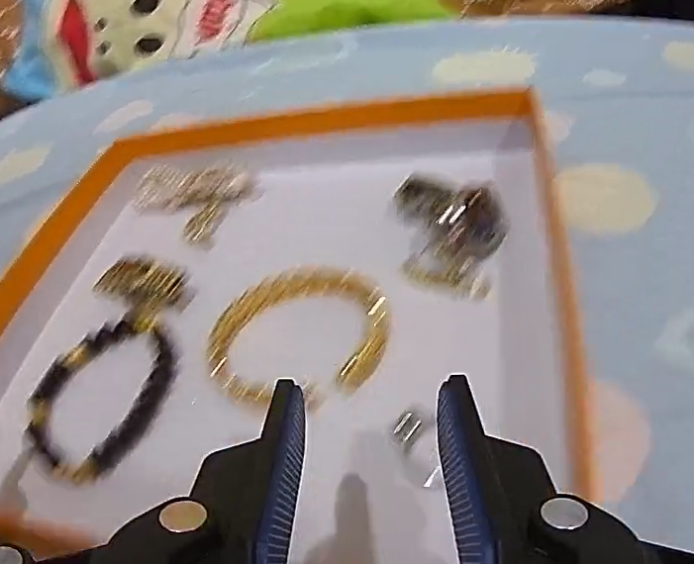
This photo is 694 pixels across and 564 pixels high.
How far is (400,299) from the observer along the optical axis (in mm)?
209

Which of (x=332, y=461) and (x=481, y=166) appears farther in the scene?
(x=481, y=166)

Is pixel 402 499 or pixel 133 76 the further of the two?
pixel 133 76

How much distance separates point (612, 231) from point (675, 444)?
0.09 meters

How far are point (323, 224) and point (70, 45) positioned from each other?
354 mm

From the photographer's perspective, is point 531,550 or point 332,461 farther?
point 332,461

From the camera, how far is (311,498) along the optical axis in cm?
15.9

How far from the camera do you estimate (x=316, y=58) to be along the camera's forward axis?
0.38 metres

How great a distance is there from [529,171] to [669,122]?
0.09 m

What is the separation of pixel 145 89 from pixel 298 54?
0.12 metres

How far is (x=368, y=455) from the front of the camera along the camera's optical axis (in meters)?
0.17

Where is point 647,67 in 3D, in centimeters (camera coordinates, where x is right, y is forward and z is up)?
(17.2, 30.5, 12.1)

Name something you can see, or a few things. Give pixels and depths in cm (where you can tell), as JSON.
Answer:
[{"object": "small ring", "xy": [406, 428]}, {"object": "orange tray", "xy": [51, 240], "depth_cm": 25.2}]

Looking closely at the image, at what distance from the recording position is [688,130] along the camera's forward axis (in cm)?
25.0

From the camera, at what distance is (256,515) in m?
0.08

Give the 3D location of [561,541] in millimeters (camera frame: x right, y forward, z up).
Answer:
(27, 69, -33)

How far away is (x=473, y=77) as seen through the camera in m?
0.33

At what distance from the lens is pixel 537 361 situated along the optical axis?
17.5 cm
